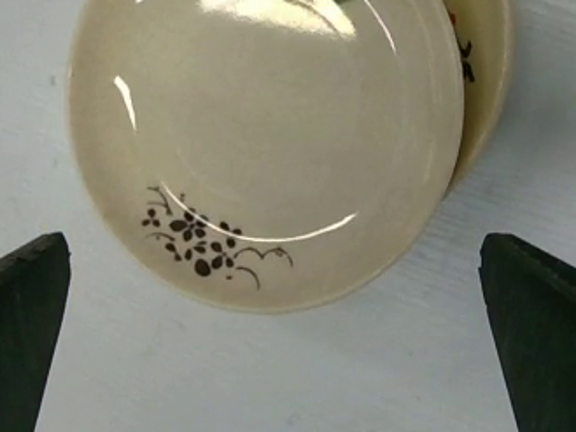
Compared with the spot at 533,369, the top plate at 263,114 is farther from the lens by 0.13 m.
Seen from the camera, the spot at 540,112 lies at a depth of 0.25 m.
The depth of the spot at 382,317 is 0.29 m.
Out of the spot at 552,48 and the spot at 307,362, closest to the camera is the spot at 552,48.
